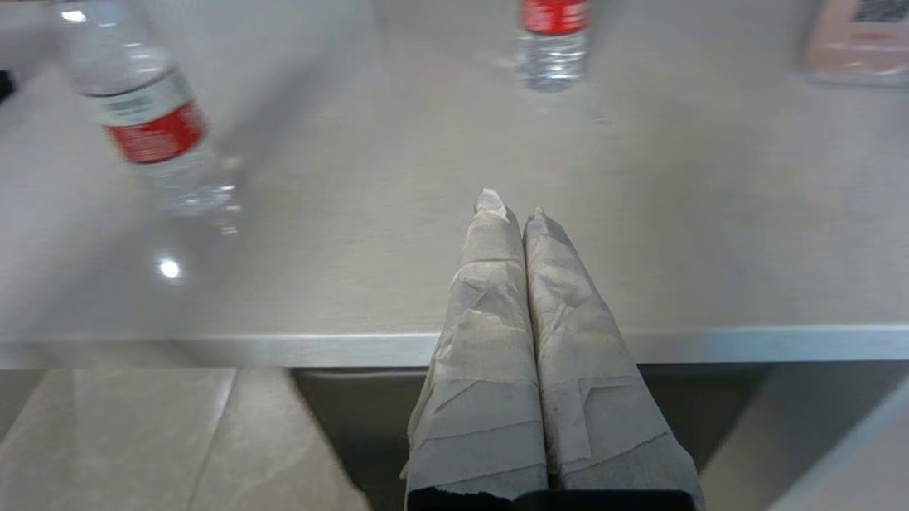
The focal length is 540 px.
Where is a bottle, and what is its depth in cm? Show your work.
Location: (548, 58)
Edge pixels: (524, 28), (587, 28)
Size in pixels = 587 - 524 = 63 px
Actual size ≈ 5.6 cm
Depth = focal length × actual size / size in pixels = 540 × 5.6 / 63 = 48.0 cm
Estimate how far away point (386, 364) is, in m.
0.358
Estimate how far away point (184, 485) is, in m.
1.138
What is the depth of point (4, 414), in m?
1.232
